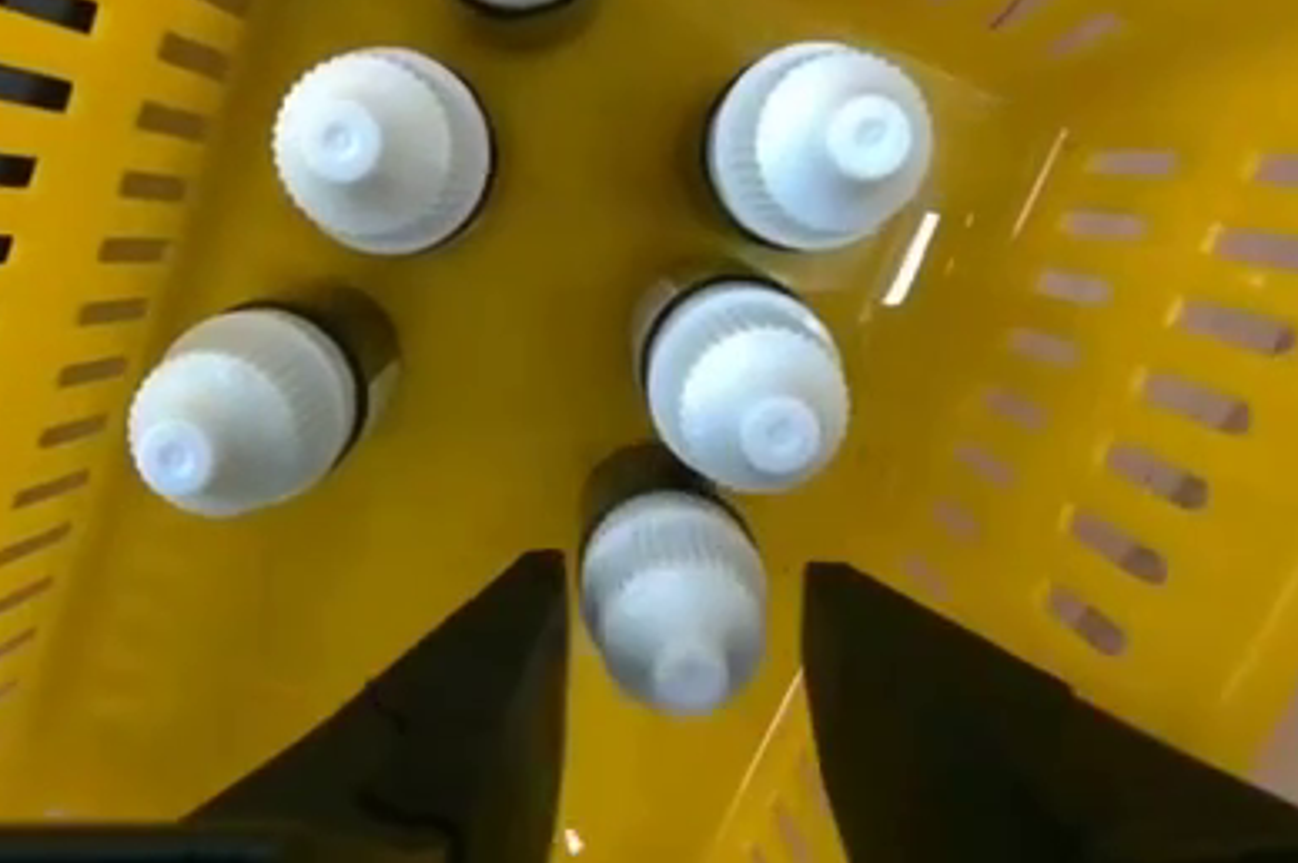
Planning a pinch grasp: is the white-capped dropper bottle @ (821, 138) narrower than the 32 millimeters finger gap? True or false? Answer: True.
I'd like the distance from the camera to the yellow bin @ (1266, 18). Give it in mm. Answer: 93
